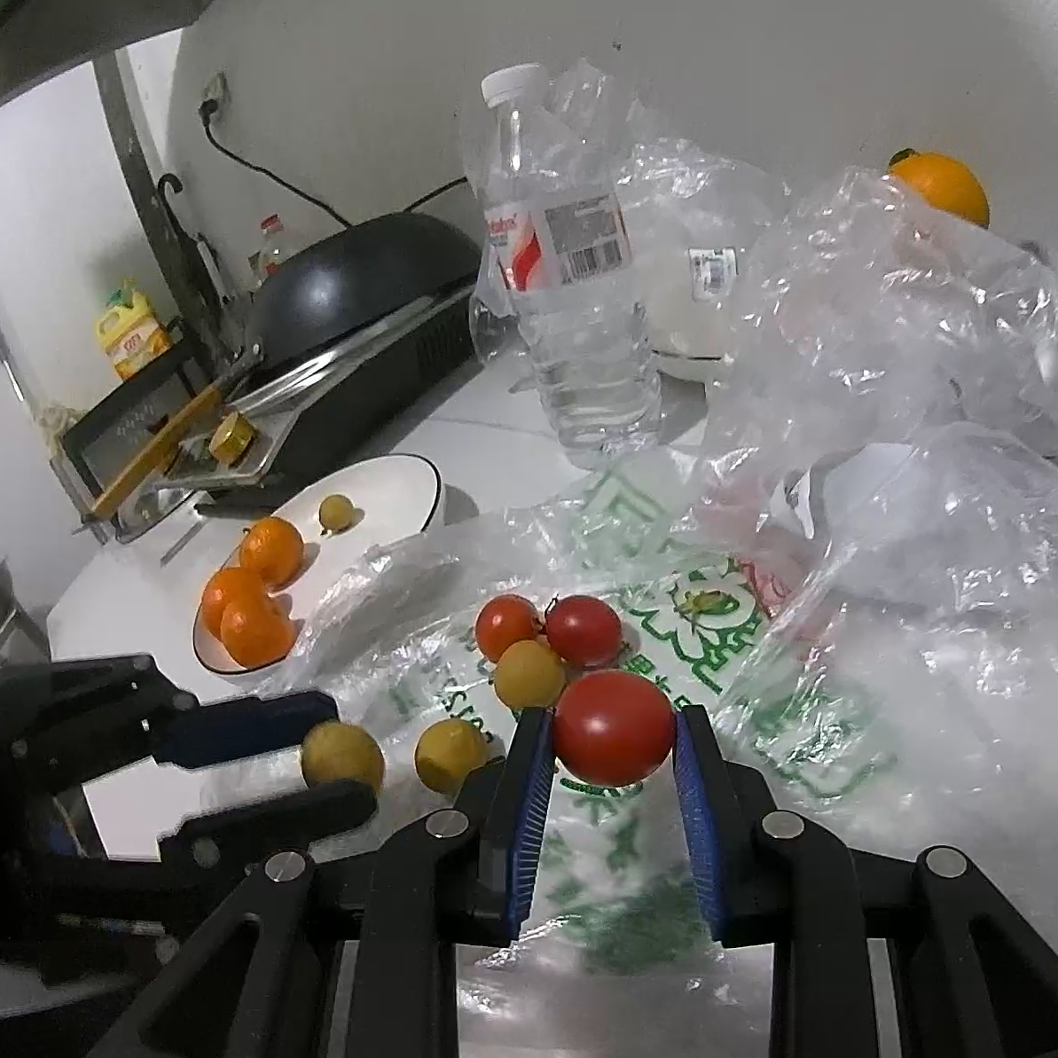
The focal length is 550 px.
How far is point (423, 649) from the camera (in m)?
0.23
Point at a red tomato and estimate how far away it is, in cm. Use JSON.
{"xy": [616, 727], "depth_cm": 11.1}
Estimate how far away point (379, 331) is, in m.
0.41
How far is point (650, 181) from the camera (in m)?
0.27
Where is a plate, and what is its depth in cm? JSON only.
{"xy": [395, 491], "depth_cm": 31.8}
